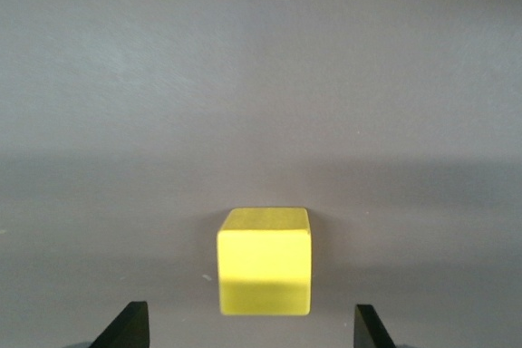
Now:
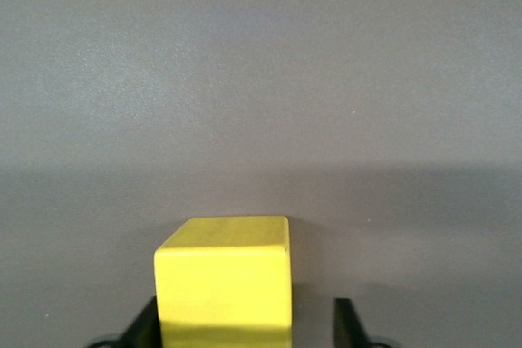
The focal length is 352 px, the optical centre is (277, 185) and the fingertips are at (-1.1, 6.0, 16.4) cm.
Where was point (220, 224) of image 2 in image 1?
[258, 213]
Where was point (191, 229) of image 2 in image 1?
[238, 217]
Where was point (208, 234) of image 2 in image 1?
[252, 220]
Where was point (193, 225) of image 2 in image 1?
[238, 213]
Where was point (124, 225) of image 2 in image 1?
[184, 212]
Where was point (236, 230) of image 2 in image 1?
[271, 218]
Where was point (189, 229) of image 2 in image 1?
[237, 217]
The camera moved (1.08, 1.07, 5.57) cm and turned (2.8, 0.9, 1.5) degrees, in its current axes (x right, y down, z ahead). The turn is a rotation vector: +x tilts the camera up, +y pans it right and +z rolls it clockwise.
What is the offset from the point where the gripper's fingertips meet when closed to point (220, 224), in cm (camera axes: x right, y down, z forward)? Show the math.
In image 1: (258, 213)
Lens distortion: small
Without the rotation = (258, 213) rotated by (-2.8, -0.9, -1.5) degrees = (253, 231)
Disparity in x = 253 − 220 = 33 px
Pixels from centre = 253 − 277 = -24 px
Depth = (focal length × move right − pixels from centre × move ahead) ÷ disparity = (352 × 1.08 − (-24) × 5.57) ÷ 33 = (380.16 − (-133.68)) ÷ 33 = 513.84 ÷ 33 = 15.6 cm
Right of the camera = (x − centre x) × depth ÷ focal length = (220 − 277) × 15.6 ÷ 352 = -2.5 cm
Down from the camera = (y − centre y) × depth ÷ focal length = (224 − 185) × 15.6 ÷ 352 = 1.7 cm
From the fingertips = (right, down, depth) − fingertips = (-2.5, 1.7, 15.6) − (-1.1, 6.0, 16.4) = (-1.4, -4.3, -0.8) cm
Between the fingers? no
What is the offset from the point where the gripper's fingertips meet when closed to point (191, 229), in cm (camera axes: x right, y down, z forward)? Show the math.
In image 1: (238, 217)
Lens distortion: small
Without the rotation = (238, 217) rotated by (-2.8, -0.9, -1.5) degrees = (233, 236)
Disparity in x = 233 − 191 = 42 px
Pixels from centre = 233 − 277 = -44 px
Depth = (focal length × move right − pixels from centre × move ahead) ÷ disparity = (352 × 1.08 − (-44) × 5.57) ÷ 42 = (380.16 − (-245.08)) ÷ 42 = 625.24 ÷ 42 = 14.9 cm
Right of the camera = (x − centre x) × depth ÷ focal length = (191 − 277) × 14.9 ÷ 352 = -3.6 cm
Down from the camera = (y − centre y) × depth ÷ focal length = (229 − 185) × 14.9 ÷ 352 = 1.9 cm
From the fingertips = (right, down, depth) − fingertips = (-3.6, 1.9, 14.9) − (-1.1, 6.0, 16.4) = (-2.5, -4.1, -1.5) cm
Between the fingers? no
